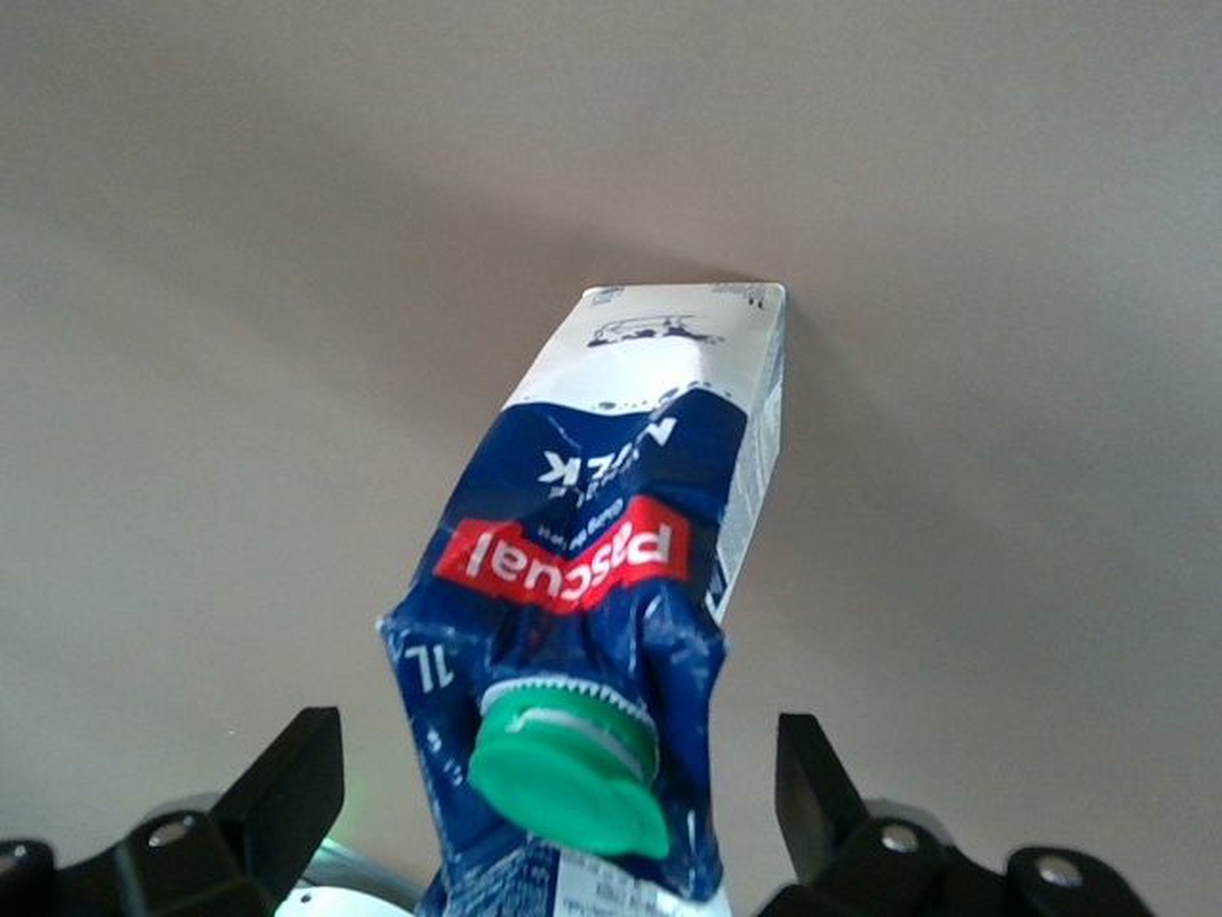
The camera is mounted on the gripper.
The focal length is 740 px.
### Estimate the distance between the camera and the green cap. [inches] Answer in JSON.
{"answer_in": 4.4}

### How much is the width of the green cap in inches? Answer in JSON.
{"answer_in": 1.2}

